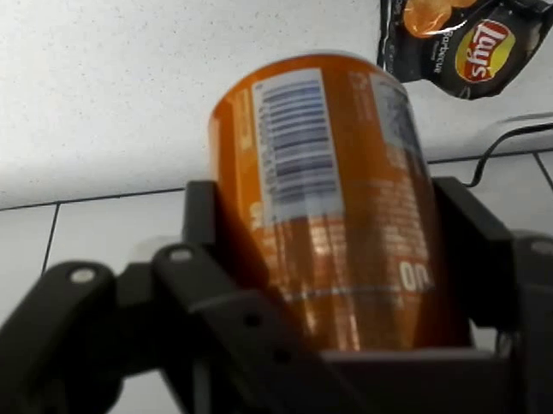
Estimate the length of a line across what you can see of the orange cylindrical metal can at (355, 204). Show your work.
True size ≈ 4.7 cm
Edge pixels: (231, 235), (429, 187)
Apparent size = √((429 − 231)² + (235 − 187)²) = 204 px
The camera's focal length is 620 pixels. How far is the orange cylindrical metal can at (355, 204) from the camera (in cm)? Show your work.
Depth = focal length × true size ÷ apparent size = 620 × 4.7 ÷ 204 = 14.3 cm
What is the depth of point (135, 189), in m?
0.82
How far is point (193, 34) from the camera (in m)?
0.65
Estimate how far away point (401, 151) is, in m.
0.15
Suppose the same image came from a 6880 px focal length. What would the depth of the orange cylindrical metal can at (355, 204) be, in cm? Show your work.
Depth = focal length × true size ÷ apparent size = 6880 × 4.7 ÷ 204 = 158.5 cm
